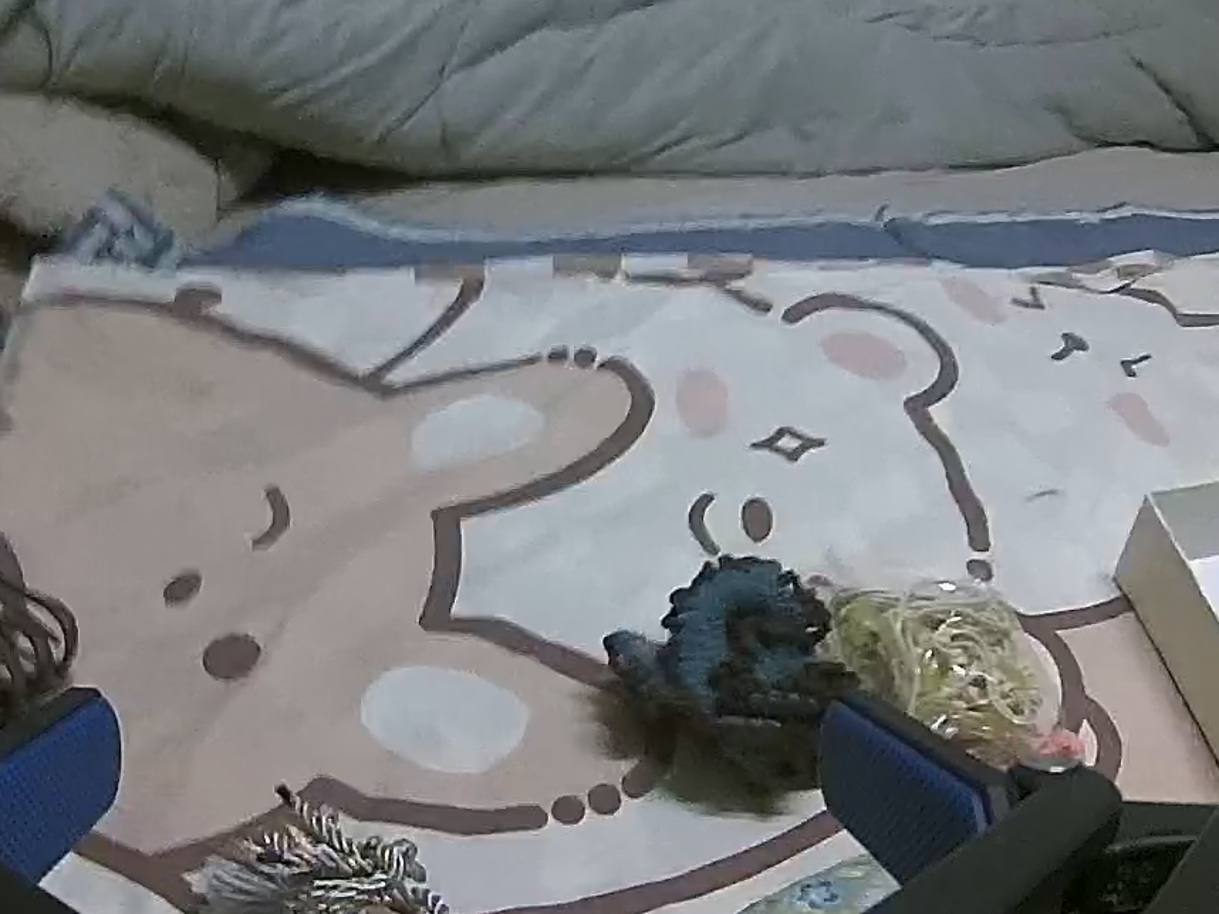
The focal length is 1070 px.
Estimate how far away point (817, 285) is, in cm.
60.5
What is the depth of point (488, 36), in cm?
73.5
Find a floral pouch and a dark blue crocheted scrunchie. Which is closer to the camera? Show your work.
Floral pouch: pixel (806, 901), depth ≈ 29.8 cm
Dark blue crocheted scrunchie: pixel (736, 660), depth ≈ 35.6 cm
Depths: 29.8 < 35.6
Answer: floral pouch
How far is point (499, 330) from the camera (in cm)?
58.5
